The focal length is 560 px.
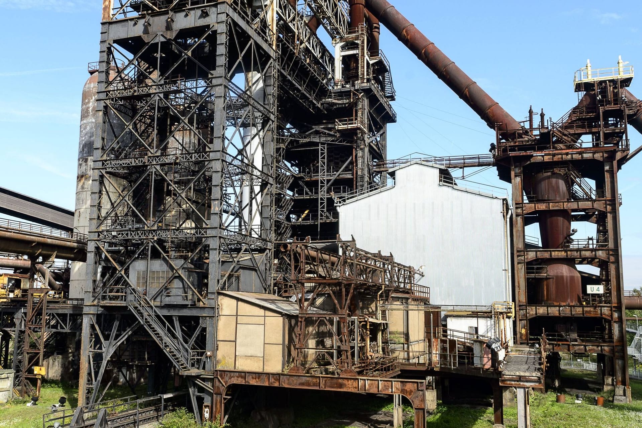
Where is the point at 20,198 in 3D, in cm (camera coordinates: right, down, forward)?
(-2564, -136, 4819)

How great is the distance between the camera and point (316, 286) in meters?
26.6

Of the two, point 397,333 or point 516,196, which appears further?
point 516,196

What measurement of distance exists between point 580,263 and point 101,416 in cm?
3451

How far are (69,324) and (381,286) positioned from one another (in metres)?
20.2

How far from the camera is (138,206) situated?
116 ft

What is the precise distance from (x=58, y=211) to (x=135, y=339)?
85.6 feet

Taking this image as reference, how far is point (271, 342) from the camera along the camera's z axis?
2623cm

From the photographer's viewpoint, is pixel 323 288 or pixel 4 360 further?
pixel 4 360

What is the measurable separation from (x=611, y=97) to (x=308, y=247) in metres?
28.7

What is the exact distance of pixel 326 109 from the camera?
1966 inches

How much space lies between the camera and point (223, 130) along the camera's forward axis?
29.5 metres

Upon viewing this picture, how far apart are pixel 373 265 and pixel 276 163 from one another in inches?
642

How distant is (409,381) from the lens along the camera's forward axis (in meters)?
22.2

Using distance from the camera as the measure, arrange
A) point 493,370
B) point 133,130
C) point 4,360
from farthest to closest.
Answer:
point 4,360, point 133,130, point 493,370

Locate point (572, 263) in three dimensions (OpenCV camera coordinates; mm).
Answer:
(18542, 3630, 41500)

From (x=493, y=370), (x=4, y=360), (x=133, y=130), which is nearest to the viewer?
(x=493, y=370)

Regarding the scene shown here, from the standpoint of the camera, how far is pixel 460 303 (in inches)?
1566

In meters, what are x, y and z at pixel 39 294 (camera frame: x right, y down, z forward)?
(-16.75, 4.79, 33.56)

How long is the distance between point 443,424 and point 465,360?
4.27 m

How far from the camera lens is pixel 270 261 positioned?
34.8 m

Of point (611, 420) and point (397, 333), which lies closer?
point (611, 420)

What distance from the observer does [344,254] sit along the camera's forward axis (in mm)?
25891
